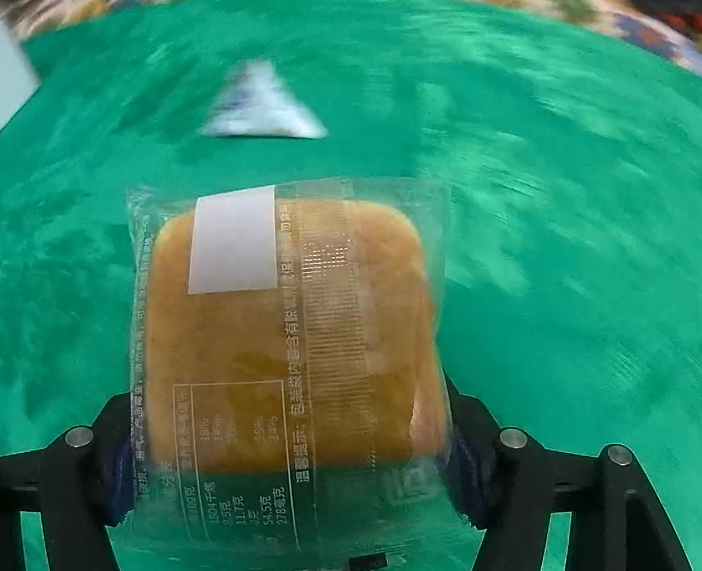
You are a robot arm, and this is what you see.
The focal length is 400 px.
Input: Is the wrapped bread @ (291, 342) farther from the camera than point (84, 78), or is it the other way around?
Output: I think point (84, 78).
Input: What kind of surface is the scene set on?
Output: It is a bright green surface with a mottled, slightly shiny look.
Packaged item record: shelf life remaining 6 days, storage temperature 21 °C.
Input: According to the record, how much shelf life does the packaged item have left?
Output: 6 days
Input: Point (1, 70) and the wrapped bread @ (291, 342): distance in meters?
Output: I get 0.427 metres.
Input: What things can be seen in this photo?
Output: A piece of bread in a clear wrapper, a small whitish triangular object, a green surface and black gripper parts are in view.
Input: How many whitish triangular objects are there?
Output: Just one
